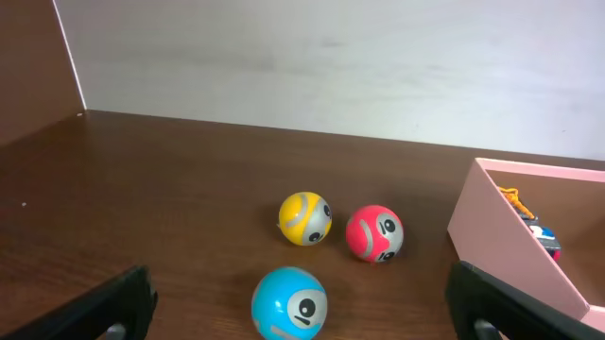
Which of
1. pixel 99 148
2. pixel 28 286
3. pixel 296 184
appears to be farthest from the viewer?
pixel 99 148

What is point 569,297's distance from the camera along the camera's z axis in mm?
190

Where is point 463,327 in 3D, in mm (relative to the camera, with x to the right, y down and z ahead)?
(45, 44, 86)

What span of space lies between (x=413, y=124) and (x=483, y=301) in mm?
581

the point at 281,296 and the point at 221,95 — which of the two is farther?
the point at 221,95

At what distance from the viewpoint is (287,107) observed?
633 mm

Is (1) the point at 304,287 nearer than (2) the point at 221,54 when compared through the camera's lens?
Yes

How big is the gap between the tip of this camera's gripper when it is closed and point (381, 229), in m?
0.22

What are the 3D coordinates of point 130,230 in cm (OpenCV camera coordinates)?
(-20.3, 7.1, 35.8)

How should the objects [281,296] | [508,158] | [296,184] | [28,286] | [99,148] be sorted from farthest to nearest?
[508,158]
[99,148]
[296,184]
[28,286]
[281,296]

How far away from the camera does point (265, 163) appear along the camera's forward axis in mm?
514

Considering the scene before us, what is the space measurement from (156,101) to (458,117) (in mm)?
631

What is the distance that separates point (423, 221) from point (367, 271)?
12.6cm

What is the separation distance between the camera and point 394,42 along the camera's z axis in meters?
0.55

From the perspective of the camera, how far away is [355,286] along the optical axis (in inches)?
11.94

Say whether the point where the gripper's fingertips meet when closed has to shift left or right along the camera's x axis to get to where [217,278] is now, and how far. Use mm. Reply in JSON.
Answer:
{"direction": "left", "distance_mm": 85}

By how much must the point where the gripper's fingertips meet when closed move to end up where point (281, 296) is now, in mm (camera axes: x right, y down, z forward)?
(-16, 57, 126)

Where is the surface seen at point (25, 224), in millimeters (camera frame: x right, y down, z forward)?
(-331, 63, 359)

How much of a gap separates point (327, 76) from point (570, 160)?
0.50m

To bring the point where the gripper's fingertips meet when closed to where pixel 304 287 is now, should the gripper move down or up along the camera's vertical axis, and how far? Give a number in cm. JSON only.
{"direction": "down", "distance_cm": 5.3}

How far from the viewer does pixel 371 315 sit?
27.6 cm

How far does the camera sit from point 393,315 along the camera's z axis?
27.7 centimetres

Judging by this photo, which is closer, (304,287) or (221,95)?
(304,287)

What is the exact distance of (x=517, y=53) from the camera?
0.53 metres

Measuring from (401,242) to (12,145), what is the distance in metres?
0.66

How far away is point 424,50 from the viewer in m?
0.55

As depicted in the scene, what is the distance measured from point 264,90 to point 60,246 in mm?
425
